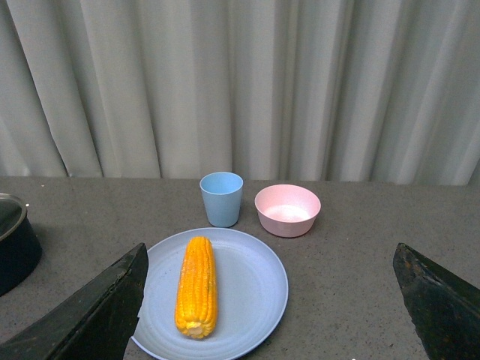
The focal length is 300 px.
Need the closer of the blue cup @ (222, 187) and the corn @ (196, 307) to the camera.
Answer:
The corn.
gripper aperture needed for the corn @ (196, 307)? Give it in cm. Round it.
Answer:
roughly 5 cm
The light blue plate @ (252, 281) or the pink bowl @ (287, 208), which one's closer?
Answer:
The light blue plate, I think.
